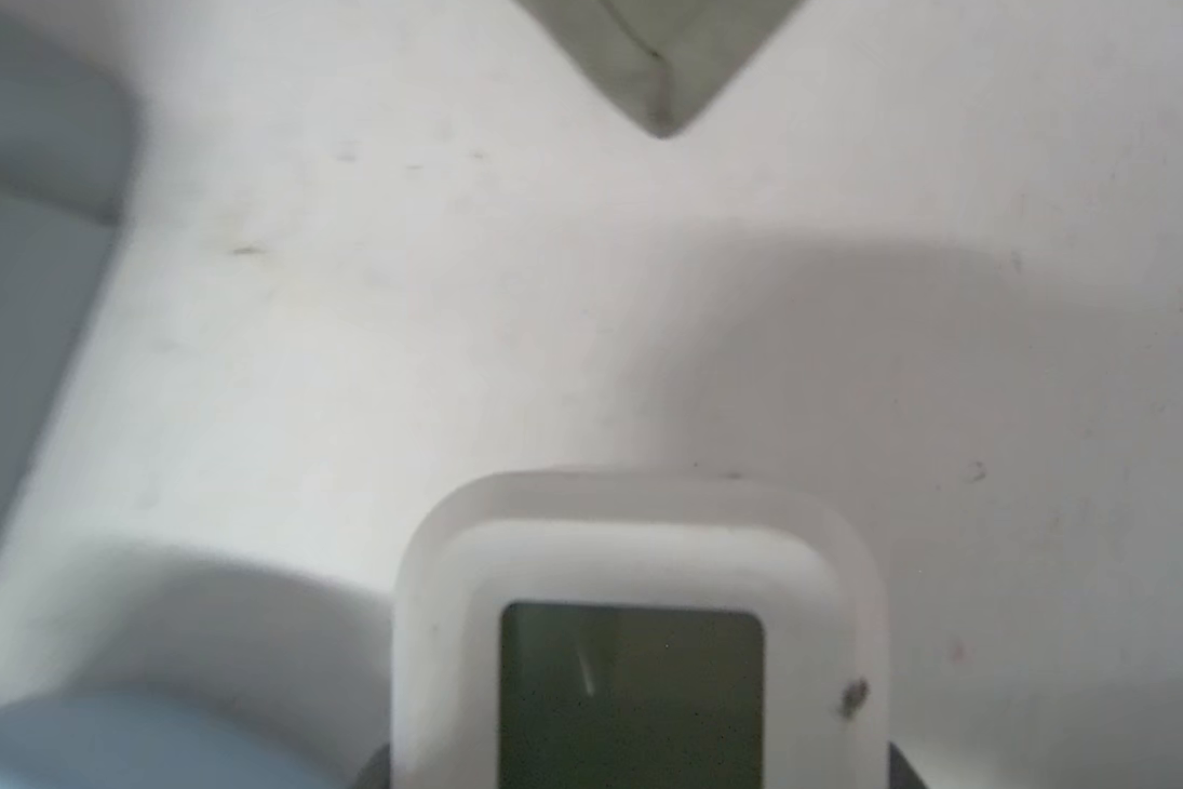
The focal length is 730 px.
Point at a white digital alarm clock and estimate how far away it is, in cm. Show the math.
Position in the image: (642, 630)
Edge pixels: (393, 731), (887, 736)
Size in pixels = sqrt((887 - 393)^2 + (736 - 731)^2) = 494 px
Physical size ≈ 4.9 cm
Depth = focal length * physical size / size in pixels = 730 * 4.9 / 494 = 7.2 cm
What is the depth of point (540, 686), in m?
0.073
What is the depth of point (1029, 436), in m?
0.140
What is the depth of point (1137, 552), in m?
0.135
